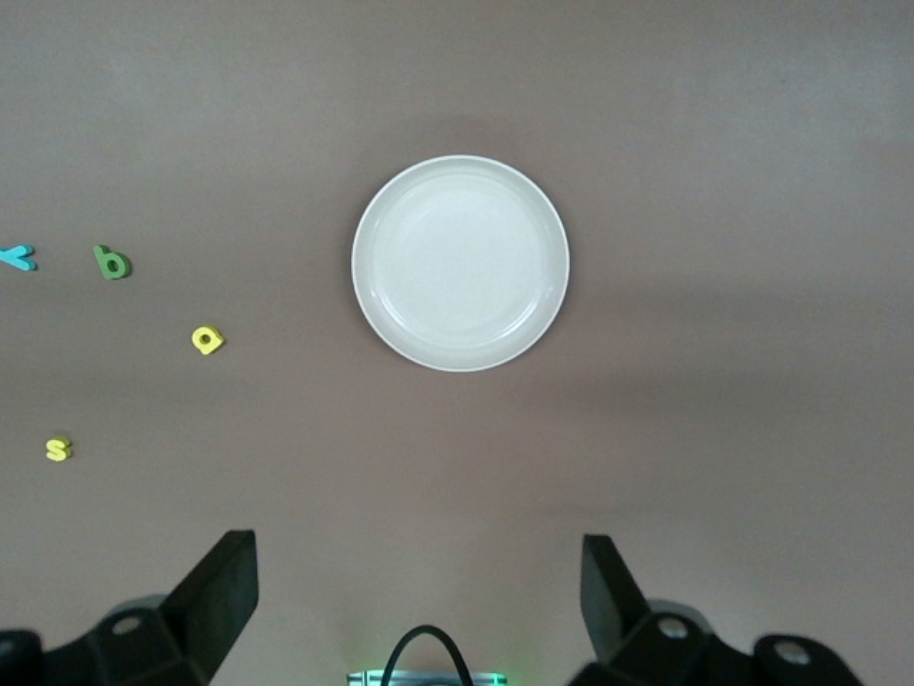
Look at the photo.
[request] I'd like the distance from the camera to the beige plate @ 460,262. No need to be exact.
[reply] Around 21 in
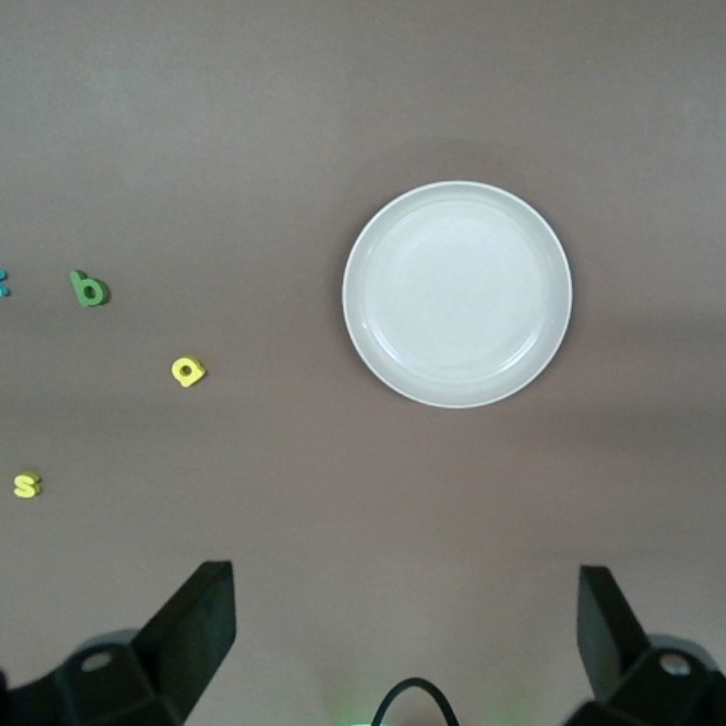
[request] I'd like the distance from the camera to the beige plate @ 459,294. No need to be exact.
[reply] Around 21 in
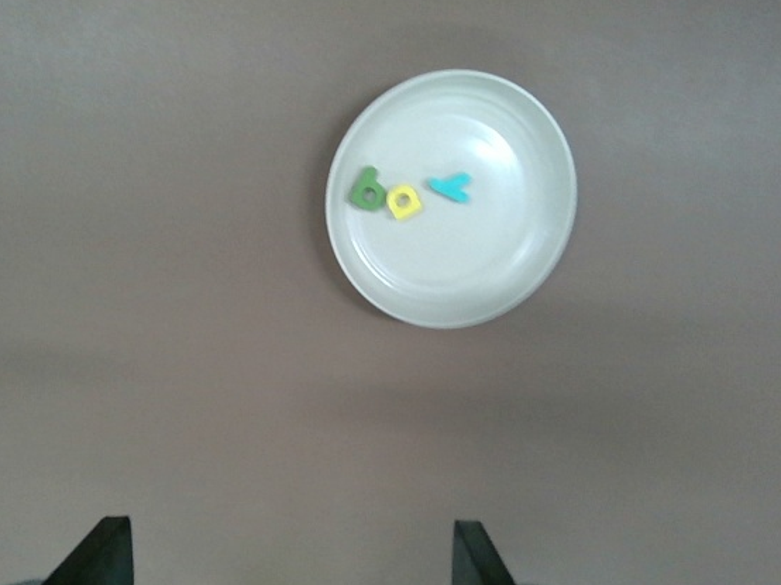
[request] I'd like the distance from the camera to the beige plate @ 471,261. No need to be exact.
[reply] Around 18 in
